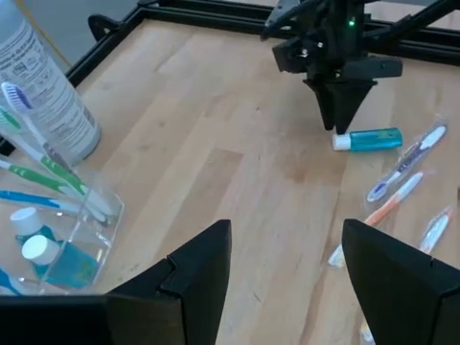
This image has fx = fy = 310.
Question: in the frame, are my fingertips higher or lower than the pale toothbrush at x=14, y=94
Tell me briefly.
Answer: The fingertips are lower in the frame.

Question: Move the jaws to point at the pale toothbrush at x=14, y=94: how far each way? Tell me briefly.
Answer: Roughly 235 mm to the left and 29 mm up.

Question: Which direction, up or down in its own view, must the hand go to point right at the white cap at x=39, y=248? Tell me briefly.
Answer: Down from the camera's view.

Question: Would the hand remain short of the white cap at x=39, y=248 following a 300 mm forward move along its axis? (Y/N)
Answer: N

